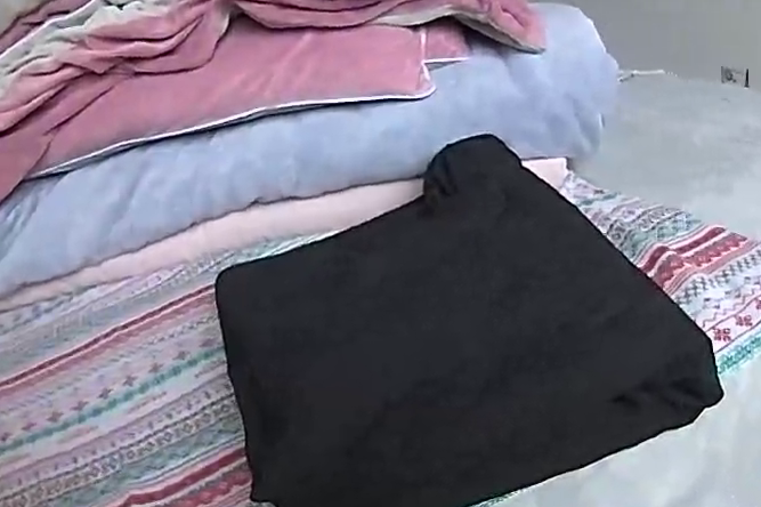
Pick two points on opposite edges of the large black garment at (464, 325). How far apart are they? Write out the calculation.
Physical size ≈ 30.9 cm
Endpoints: (243, 415), (628, 260)
Size in pixels = √((628 - 243)² + (415 - 260)²) = 415 px
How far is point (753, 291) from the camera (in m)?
0.619
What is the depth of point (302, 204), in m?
0.862
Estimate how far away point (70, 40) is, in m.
0.700
